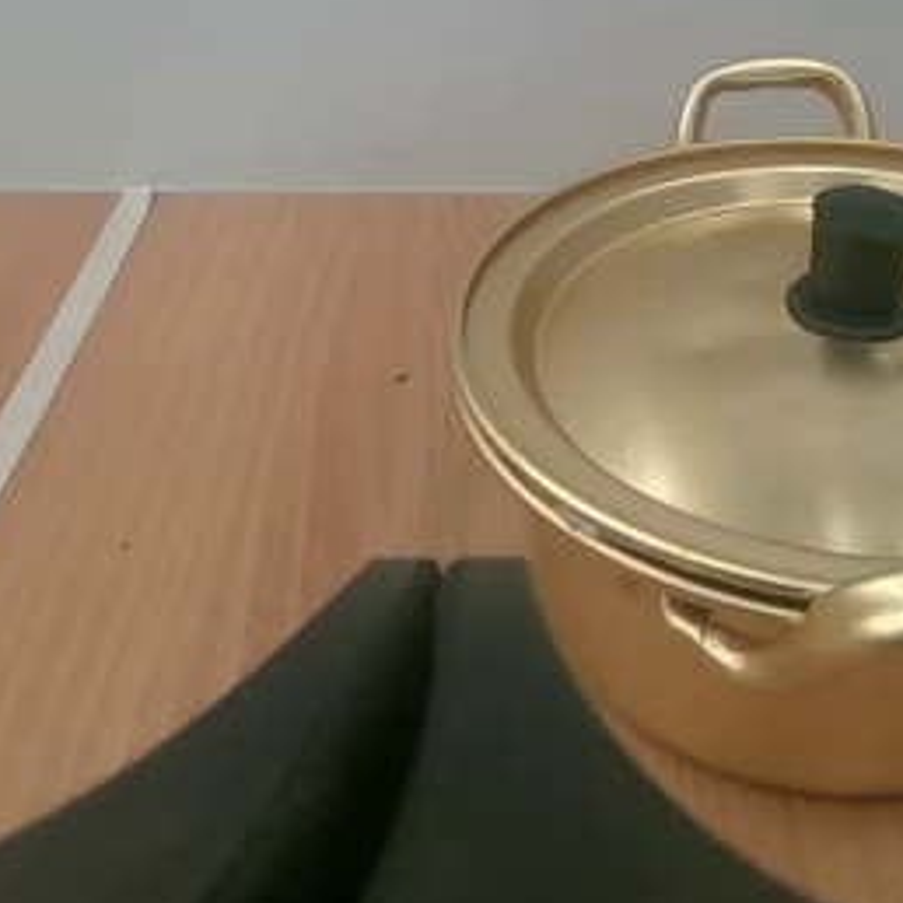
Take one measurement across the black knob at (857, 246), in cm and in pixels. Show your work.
Physical size ≈ 3.1 cm
Endpoints: (848, 341), (864, 188)
Size in the image = sqrt((864 - 848)^2 + (341 - 188)^2) = 154 px
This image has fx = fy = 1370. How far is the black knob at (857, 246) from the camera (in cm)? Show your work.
Depth = focal length * physical size / size in the image = 1370 * 3.1 / 154 = 27.6 cm
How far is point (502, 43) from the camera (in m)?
0.469
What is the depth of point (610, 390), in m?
0.275
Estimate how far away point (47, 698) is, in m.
0.292
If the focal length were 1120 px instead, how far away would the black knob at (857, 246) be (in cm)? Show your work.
Depth = focal length * physical size / size in the image = 1120 * 3.1 / 154 = 22.5 cm
